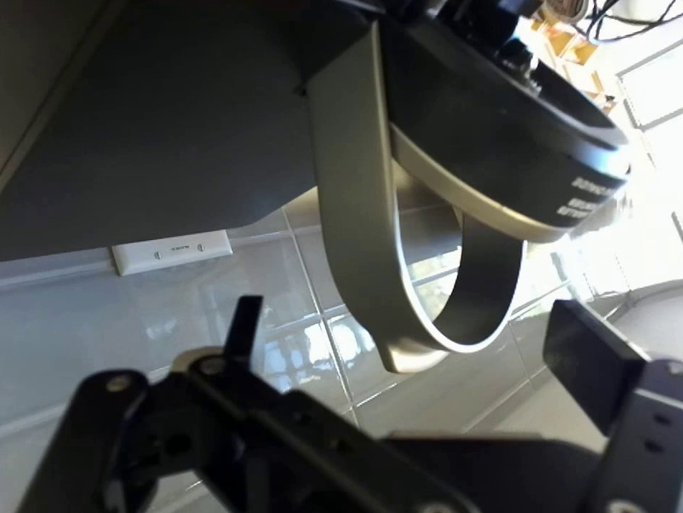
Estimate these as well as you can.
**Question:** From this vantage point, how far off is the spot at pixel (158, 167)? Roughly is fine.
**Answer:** Depth: 9 inches.

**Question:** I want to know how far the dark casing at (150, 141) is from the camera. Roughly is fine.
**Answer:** 8 inches, roughly.

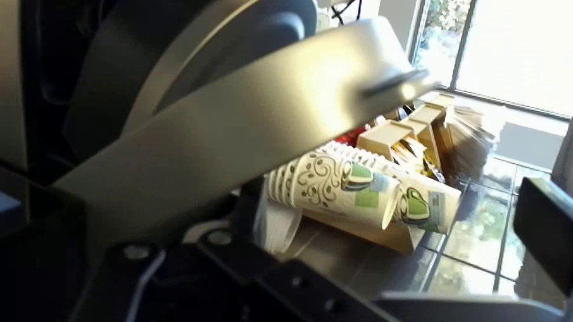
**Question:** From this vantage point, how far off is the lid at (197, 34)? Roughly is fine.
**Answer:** Depth: 7 inches.

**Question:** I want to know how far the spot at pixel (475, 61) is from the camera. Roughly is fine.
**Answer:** 135 inches, roughly.

